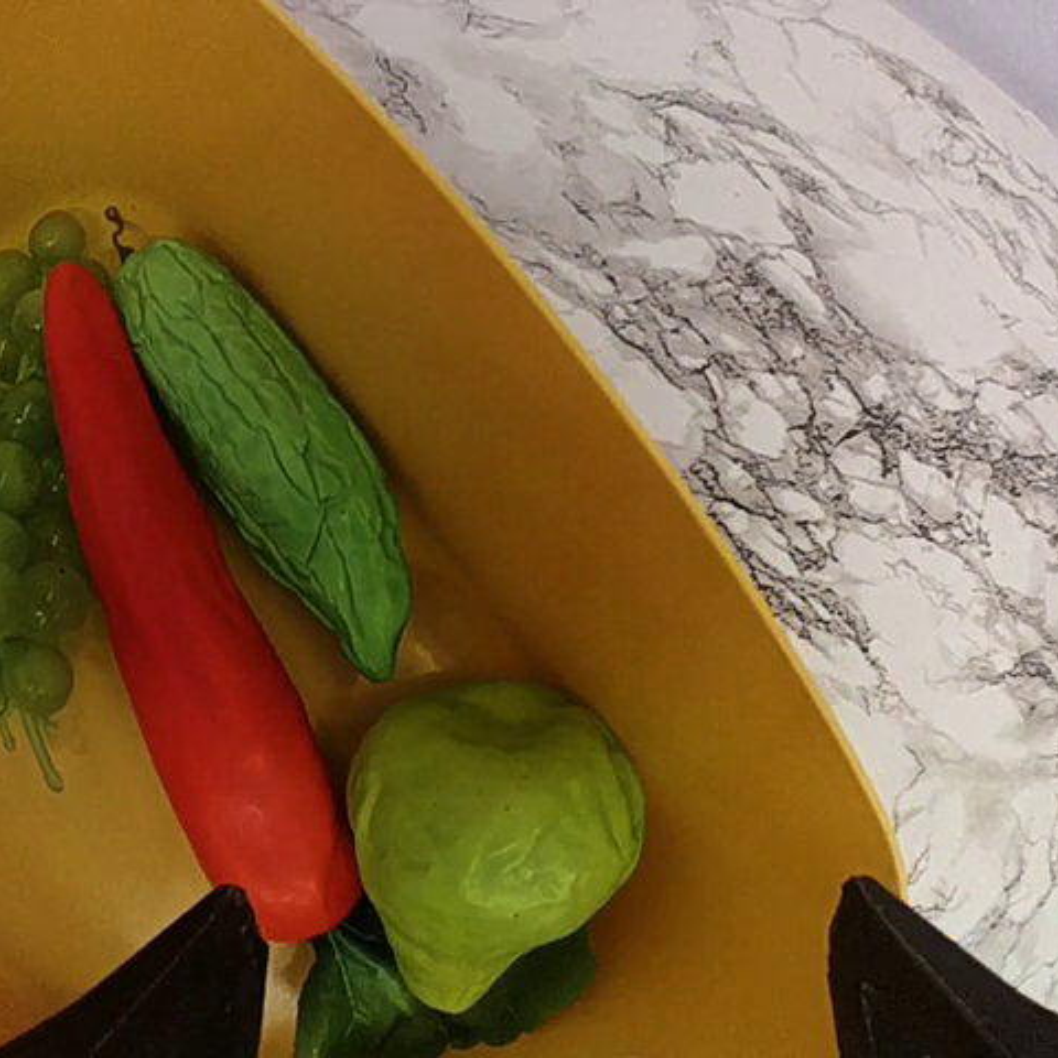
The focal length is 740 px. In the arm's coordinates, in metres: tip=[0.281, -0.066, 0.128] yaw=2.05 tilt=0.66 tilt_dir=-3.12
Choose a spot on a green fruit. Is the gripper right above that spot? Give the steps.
Green fruit: pixel (497, 810)
Going straight down, the gripper lands at: (464, 847)
Offset right in the image ≈ 0.007 m
Offset up in the image ≈ 0.007 m
Image right, in the arm's axes = (cos(yaw), sin(yaw)) = (cos(2.05), sin(2.05)) = (-0.461, 0.887)
Image up, in the arm's axes = (-sin(yaw), cos(yaw)) = (-0.887, -0.461)
Move = offset right · image right + offset up · image up = 0.007 · (-0.461, 0.887) + 0.007 · (-0.887, -0.461) = (-0.009, 0.003) m
New position = tip + move = (0.281, -0.066) + (-0.009, 0.003) = (0.272, -0.063) m
Length of the move = √((-0.009)² + 0.003²) = 0.009 m
Lined up (within 0.02 m)? 0.009 < 0.02, so yes
